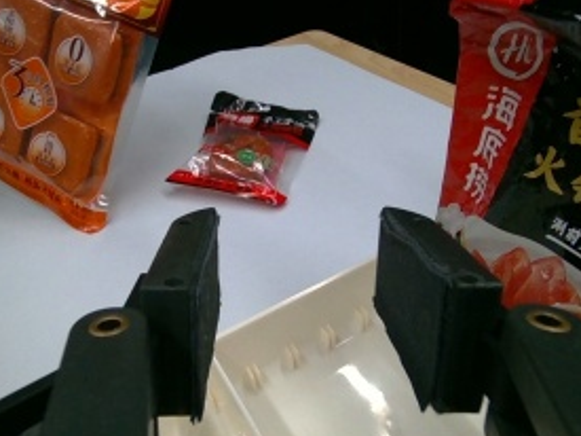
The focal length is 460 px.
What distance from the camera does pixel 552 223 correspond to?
0.20 metres

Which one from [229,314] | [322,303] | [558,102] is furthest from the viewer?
[229,314]

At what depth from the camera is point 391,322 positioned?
0.10 meters

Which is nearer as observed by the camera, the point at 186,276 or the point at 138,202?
the point at 186,276

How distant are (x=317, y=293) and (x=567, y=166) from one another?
13.2 centimetres

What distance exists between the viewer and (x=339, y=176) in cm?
41.9

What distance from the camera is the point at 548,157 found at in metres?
0.20

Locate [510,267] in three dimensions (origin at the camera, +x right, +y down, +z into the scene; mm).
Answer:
(102, 23, 222)

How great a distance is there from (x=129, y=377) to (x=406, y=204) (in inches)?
13.79

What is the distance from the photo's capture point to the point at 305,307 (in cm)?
25.7

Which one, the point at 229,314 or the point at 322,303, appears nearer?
the point at 322,303

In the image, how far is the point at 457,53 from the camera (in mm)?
1565

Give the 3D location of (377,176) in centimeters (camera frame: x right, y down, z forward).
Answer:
(7.6, -3.7, 41.6)

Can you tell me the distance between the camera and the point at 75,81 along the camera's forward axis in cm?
34.6

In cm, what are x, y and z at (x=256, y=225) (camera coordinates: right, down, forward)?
(-2.8, 0.6, 37.6)

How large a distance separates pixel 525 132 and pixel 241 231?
0.22 m

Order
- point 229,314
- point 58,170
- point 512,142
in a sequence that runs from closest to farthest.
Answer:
point 512,142 < point 229,314 < point 58,170

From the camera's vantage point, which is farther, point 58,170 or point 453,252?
point 58,170

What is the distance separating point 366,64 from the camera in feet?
2.04

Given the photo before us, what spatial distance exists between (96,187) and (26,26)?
0.14 metres

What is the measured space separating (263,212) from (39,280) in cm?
18.4

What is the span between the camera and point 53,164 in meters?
0.37

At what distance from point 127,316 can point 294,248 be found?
11.25 inches
